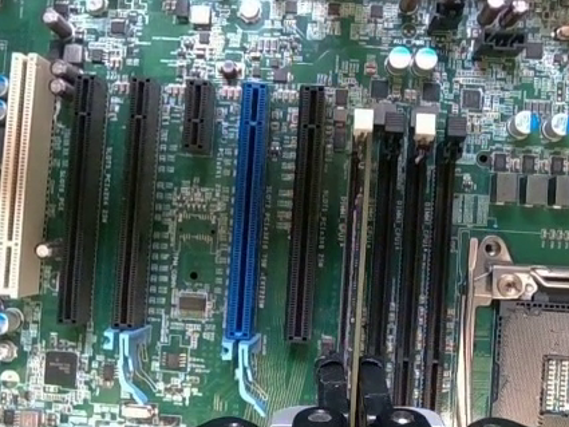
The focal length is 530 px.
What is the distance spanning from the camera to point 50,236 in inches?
7.79

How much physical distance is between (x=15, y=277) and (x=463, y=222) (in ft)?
0.521

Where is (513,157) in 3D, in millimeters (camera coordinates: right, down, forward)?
(83, -20, 187)

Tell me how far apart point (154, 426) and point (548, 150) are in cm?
17.5

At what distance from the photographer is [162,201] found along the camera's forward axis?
0.197 metres

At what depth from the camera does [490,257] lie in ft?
0.606

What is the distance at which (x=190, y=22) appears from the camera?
0.200 meters

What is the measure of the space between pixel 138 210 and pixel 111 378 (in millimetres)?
63

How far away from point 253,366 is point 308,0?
0.136 meters

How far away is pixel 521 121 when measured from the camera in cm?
18.0

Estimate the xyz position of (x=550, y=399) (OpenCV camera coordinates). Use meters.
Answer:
(0.094, 0.066, 0.179)

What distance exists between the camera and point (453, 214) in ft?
0.615

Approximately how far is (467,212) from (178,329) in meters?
0.114

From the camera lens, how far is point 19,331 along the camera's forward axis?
0.650 ft

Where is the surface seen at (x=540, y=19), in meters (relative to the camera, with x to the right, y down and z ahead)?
(0.094, -0.071, 0.190)

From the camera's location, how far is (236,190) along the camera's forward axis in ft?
0.619

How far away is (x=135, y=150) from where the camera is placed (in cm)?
19.1

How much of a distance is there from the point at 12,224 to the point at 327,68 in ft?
0.408
